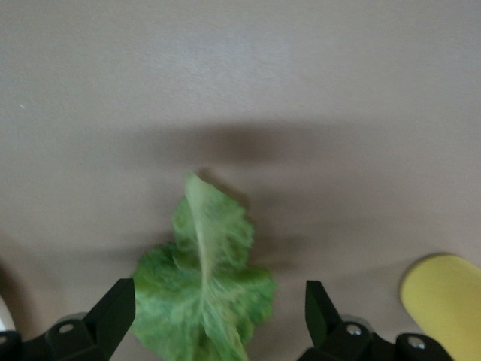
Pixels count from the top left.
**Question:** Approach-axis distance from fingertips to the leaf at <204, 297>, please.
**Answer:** Roughly 2.1 inches ahead of the tips.

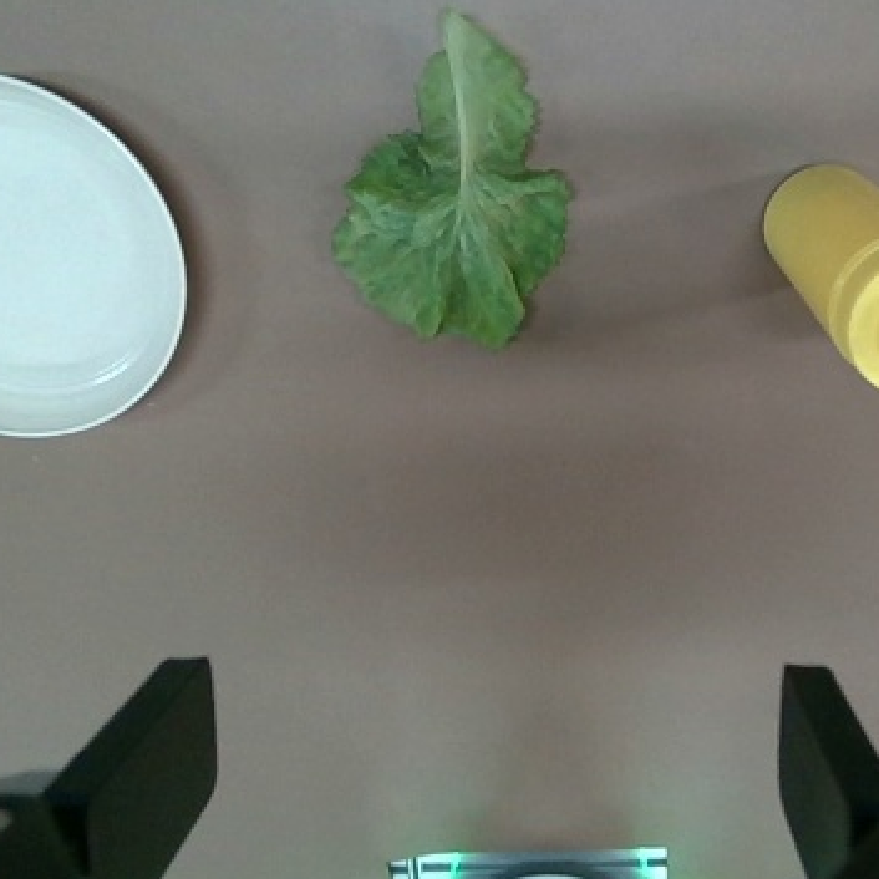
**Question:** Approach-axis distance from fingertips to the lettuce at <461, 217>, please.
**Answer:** Roughly 13.8 inches ahead of the tips.

